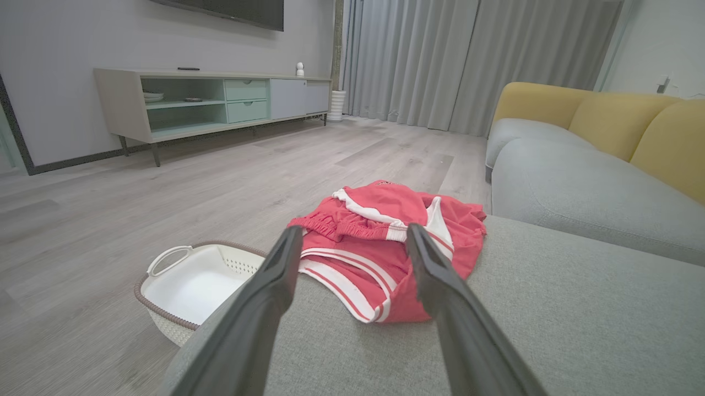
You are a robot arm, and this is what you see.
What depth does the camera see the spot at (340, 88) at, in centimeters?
~403.4 centimeters
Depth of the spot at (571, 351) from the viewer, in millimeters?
~230 millimeters
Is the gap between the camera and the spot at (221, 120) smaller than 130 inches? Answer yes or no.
yes
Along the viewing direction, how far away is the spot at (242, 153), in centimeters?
~191.9 centimeters
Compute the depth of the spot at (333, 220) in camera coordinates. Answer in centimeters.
~37.4 centimeters
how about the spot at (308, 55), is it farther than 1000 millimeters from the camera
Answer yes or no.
yes
